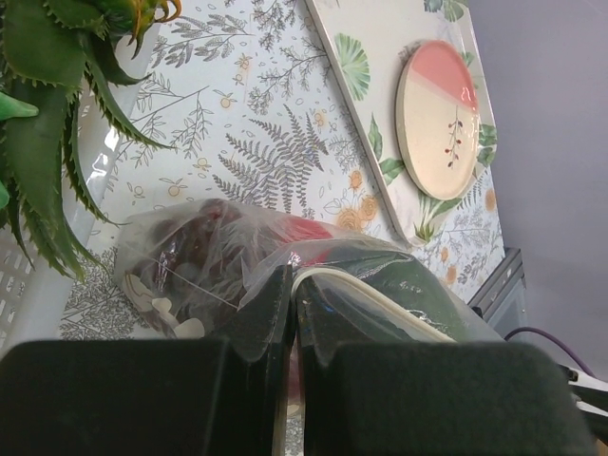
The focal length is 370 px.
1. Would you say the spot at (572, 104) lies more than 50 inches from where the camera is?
no
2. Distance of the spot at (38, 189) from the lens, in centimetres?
11.4 centimetres
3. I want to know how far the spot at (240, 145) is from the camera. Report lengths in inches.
12.8 inches
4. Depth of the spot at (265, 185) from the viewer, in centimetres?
34.2 centimetres
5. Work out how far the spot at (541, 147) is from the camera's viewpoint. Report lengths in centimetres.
61.0 centimetres
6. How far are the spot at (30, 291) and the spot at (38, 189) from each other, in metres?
0.055 metres
